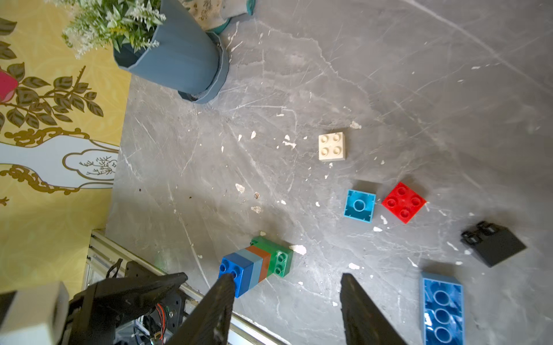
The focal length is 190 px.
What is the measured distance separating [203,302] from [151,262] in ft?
1.497

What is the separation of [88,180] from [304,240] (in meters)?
0.612

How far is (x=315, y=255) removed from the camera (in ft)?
0.886

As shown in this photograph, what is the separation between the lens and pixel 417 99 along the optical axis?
0.772 feet

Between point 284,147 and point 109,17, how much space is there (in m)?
0.261

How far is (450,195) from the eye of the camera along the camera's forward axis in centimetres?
21.3

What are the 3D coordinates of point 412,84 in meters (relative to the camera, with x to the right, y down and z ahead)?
(0.159, -0.102, 0.239)

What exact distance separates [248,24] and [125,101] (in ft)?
1.452

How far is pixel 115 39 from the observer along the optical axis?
0.266 m

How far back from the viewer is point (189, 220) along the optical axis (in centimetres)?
38.5

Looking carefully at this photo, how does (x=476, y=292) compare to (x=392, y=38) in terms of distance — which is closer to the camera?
(x=476, y=292)

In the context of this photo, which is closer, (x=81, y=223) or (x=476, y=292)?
(x=476, y=292)

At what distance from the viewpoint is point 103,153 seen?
54.0 centimetres

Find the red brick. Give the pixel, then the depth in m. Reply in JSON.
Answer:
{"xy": [404, 202], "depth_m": 0.215}

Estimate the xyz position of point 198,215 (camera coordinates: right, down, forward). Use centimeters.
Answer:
(-16.4, 7.6, 37.6)

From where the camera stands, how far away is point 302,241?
0.280 metres

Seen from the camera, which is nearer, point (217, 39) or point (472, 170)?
point (472, 170)

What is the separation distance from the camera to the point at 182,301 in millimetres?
363
